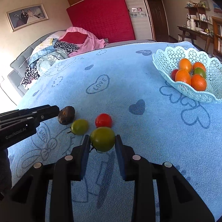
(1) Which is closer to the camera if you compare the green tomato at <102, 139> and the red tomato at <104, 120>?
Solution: The green tomato, I think.
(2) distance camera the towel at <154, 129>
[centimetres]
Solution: I'd estimate 15.2 cm.
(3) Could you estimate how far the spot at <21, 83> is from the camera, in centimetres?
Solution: 116.2 cm, roughly.
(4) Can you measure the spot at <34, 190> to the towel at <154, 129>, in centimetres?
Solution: roughly 16.2 cm
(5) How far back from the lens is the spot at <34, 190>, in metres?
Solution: Depth: 0.036 m.
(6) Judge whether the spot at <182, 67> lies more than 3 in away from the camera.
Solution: yes
